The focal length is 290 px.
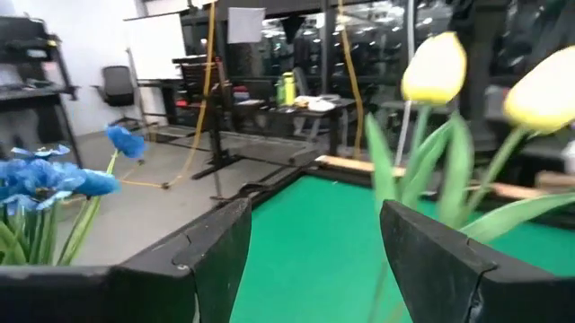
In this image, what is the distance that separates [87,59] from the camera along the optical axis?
12.673 ft

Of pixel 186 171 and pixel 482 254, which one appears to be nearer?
pixel 482 254

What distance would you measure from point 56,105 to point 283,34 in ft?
7.763

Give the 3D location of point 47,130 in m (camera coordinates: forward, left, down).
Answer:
(2.554, 2.161, -0.299)

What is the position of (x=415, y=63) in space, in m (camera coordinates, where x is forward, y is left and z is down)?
(0.200, -0.086, -0.070)

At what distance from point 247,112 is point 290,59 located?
1519 millimetres

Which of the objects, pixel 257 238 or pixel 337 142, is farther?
pixel 337 142

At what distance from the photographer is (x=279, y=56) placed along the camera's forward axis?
11.311ft

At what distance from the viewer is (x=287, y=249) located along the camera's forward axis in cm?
49.5

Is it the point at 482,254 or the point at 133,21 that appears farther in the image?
the point at 133,21

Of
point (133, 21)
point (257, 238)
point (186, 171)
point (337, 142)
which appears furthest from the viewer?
point (133, 21)

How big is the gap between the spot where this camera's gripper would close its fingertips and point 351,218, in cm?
49.0

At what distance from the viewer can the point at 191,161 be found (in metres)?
3.300

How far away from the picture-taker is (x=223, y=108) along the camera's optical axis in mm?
2345

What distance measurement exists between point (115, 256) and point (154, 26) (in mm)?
2998

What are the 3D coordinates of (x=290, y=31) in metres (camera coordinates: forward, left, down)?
(3.323, -0.003, -1.519)

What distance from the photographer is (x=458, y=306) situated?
0.203 ft

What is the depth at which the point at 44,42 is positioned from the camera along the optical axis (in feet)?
6.958

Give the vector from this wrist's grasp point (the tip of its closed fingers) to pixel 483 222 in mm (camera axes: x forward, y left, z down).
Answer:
(70, -111, 17)

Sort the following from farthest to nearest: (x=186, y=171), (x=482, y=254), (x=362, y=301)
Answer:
(x=186, y=171), (x=362, y=301), (x=482, y=254)

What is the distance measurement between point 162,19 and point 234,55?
0.965 meters

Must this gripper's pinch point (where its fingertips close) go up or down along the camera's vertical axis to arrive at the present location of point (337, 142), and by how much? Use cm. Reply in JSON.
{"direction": "up", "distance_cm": 19.3}

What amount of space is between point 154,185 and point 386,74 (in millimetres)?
2677

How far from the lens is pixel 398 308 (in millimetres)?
373

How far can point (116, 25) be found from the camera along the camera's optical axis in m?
4.026

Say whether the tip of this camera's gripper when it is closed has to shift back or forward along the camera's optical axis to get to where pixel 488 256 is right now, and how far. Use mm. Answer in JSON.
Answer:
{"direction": "back", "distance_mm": 46}

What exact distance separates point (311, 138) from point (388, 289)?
2.721 metres
